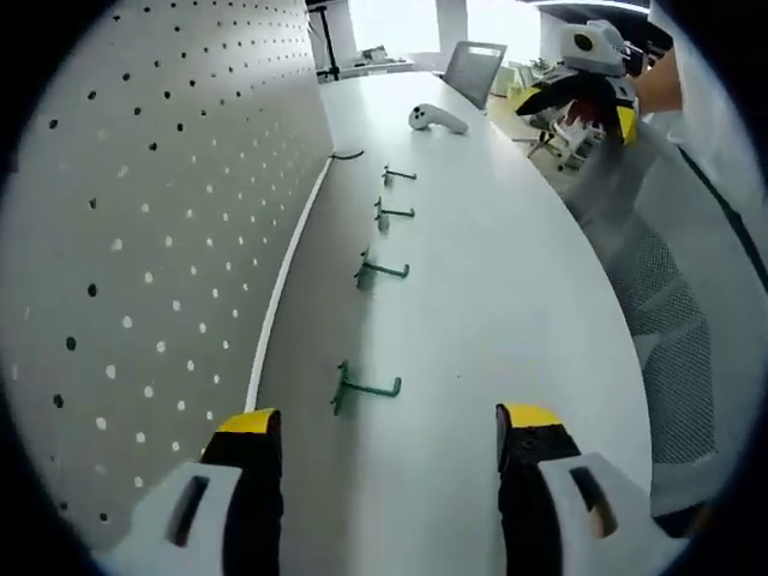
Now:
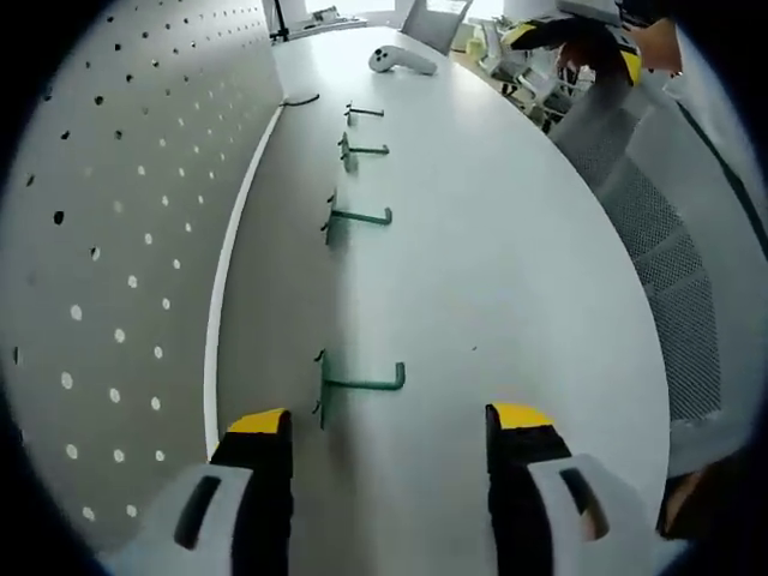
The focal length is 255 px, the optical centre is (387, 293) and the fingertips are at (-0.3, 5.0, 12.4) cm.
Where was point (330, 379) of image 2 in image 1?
[346, 381]
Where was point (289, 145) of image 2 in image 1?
[335, 200]
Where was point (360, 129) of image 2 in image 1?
[394, 190]
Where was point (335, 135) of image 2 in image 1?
[373, 194]
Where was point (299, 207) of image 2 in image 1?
[339, 256]
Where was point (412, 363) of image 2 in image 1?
[408, 379]
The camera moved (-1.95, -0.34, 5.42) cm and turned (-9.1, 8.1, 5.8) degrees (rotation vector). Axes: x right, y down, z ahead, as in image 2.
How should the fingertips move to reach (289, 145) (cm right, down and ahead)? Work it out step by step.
In image 1: (335, 200)
Lens distortion: too large to triangulate
Estimated depth: about 22.5 cm
Right of the camera: about -10.5 cm
Down from the camera: about -15.9 cm
Offset = (right, down, depth) - fingertips = (-10.5, -15.9, 22.5) - (-0.3, 5.0, 12.4) = (-10.2, -20.9, 10.1) cm
Between the fingers? no
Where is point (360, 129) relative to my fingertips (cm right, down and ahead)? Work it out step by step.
In image 1: (394, 190)
Lens distortion: too large to triangulate
Estimated depth: about 23.2 cm
Right of the camera: about -2.9 cm
Down from the camera: about -17.8 cm
Offset = (right, down, depth) - fingertips = (-2.9, -17.8, 23.2) - (-0.3, 5.0, 12.4) = (-2.6, -22.8, 10.8) cm
Between the fingers? no
